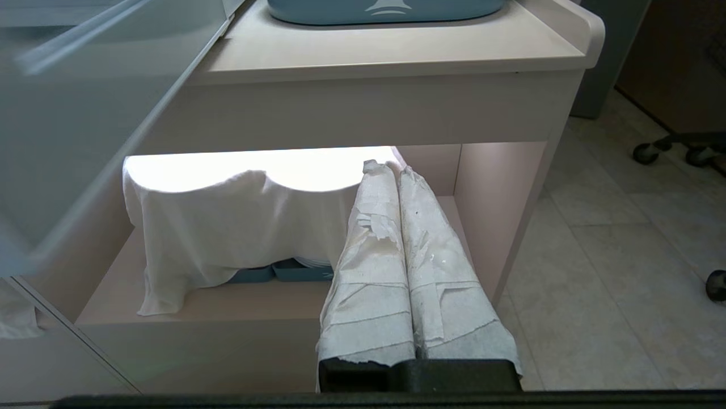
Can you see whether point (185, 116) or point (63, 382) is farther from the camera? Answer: point (63, 382)
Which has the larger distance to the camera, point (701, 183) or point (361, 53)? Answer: point (701, 183)
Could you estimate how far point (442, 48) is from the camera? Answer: 0.401 metres
